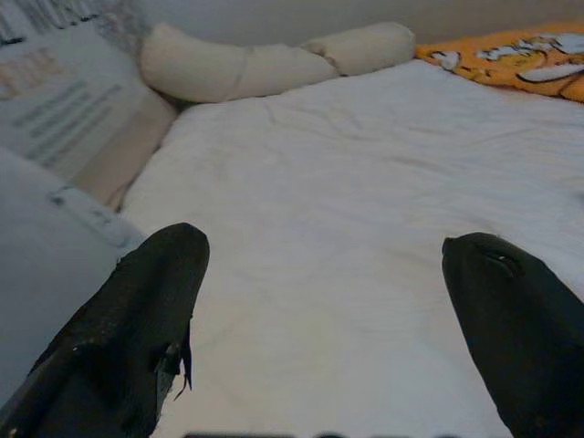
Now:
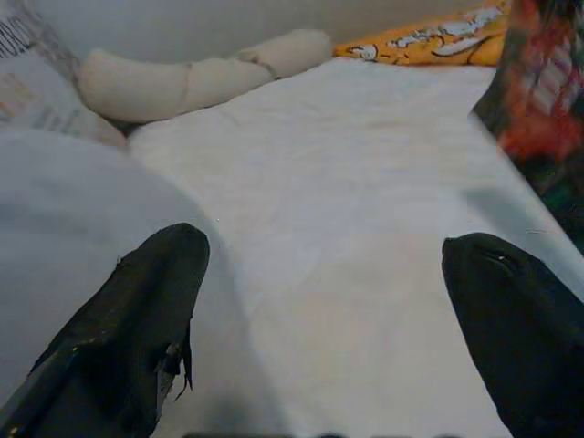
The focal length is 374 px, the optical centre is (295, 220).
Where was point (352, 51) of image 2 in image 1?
[433, 56]
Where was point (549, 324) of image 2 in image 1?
on the gripper
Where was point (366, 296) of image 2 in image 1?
[252, 393]
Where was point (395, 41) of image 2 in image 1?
[487, 51]
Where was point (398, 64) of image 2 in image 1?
[476, 81]
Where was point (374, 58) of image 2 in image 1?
[453, 69]
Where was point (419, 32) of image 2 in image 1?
[524, 42]
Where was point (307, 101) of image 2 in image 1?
[352, 110]
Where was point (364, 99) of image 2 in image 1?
[413, 121]
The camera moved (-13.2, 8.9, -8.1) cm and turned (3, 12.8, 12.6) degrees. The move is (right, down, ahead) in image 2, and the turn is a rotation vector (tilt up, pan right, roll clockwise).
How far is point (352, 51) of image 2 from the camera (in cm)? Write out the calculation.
Same point in image 1: (433, 56)
Lens distortion: small
With the camera's turn undone = (433, 56) rotated by (-3, -12.8, -12.6) degrees = (309, 70)
Parallax in x = 309 - 352 = -43 px
Pixels from centre = 309 - 295 = 14 px
Depth = (focal length * move right - pixels from centre * move ahead) / parallax = (374 * (-13.2) - 14 * (-8.1)) / (-43) = (-4936.8 - (-113.4)) / (-43) = -4823.4 / (-43) = 112.2 cm
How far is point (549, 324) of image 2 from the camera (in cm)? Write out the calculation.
Same point in image 1: it moves with the camera, so can't triangulate
Depth by eye ~ 6.4 cm
